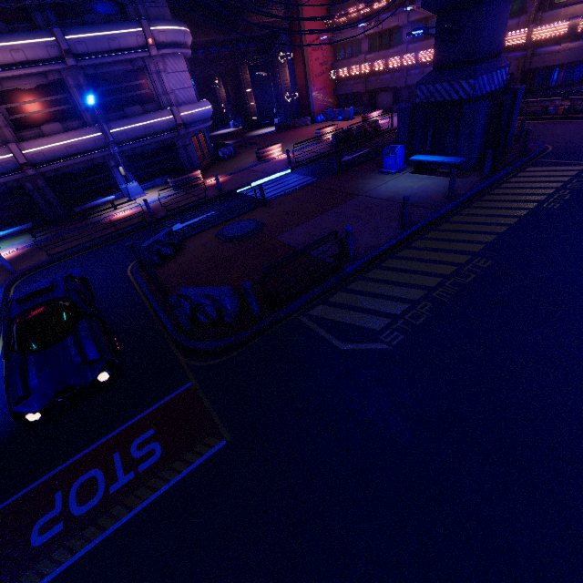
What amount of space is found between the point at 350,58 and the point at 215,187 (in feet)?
83.2

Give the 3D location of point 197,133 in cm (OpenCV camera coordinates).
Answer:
(-786, -1317, 2430)

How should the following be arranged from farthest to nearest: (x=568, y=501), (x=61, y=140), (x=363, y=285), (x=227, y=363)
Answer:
(x=61, y=140) → (x=363, y=285) → (x=227, y=363) → (x=568, y=501)

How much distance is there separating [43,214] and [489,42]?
2641 centimetres

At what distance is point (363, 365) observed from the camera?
6133 mm

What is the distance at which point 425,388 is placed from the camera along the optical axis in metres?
5.47

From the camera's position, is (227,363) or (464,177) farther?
(464,177)

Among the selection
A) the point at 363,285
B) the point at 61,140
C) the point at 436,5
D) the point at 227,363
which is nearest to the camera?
the point at 227,363

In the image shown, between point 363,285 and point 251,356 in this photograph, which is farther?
point 363,285

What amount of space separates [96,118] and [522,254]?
79.4 feet

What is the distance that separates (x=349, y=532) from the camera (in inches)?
157

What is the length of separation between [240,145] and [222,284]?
88.8ft

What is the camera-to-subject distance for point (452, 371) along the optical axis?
5.66 m

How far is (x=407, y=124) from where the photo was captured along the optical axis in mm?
14688

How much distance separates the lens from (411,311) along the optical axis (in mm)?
7176

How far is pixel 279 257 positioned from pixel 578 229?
9.11 meters

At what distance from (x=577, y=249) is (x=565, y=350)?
4.13 meters

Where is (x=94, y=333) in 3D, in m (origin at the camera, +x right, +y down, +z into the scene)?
(-4.62, 0.99, 6.83)

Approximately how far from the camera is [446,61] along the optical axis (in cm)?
1293

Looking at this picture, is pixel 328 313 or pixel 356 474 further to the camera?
pixel 328 313

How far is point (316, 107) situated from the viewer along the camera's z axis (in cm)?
3500

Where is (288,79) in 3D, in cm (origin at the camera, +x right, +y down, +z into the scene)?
(-37, -2477, 3409)

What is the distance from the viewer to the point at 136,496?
191 inches
